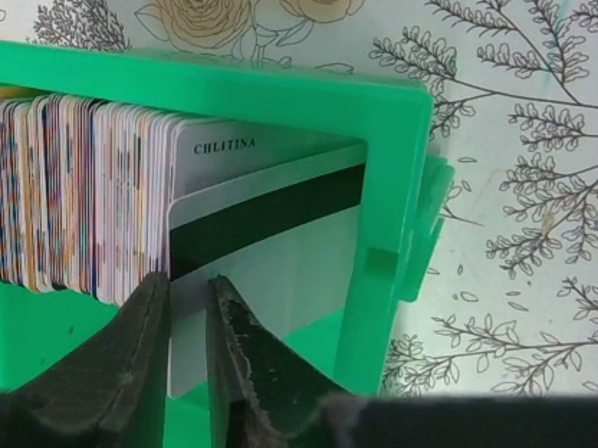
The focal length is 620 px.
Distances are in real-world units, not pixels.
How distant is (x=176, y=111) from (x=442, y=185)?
91 mm

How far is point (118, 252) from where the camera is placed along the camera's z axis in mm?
150

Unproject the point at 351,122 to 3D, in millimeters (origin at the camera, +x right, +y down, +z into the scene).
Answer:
(10, -20, 124)

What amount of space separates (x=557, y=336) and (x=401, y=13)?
0.109 m

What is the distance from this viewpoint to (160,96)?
13.5 cm

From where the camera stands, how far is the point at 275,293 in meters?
0.159

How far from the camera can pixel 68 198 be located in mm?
149

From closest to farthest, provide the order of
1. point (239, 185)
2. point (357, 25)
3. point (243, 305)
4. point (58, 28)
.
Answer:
point (243, 305) → point (239, 185) → point (357, 25) → point (58, 28)

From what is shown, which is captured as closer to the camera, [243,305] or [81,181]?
[243,305]

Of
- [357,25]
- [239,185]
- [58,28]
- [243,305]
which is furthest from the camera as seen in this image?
[58,28]

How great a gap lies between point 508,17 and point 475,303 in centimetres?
8.7

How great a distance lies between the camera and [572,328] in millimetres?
203

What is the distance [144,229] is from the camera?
14.4cm

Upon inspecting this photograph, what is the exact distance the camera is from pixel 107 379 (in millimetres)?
80

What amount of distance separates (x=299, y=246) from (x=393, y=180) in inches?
1.66

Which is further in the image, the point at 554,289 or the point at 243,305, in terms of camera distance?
the point at 554,289

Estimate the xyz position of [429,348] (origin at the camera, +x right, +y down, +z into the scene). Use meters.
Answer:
(0.042, 0.042, 0.220)

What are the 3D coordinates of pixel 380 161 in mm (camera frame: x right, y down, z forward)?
(15, -12, 125)

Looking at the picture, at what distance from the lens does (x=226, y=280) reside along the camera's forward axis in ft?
0.438

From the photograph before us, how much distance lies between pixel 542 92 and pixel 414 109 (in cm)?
7.9

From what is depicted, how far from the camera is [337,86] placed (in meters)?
0.123

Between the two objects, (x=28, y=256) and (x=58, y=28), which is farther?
(x=58, y=28)

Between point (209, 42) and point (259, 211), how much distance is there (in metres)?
0.087
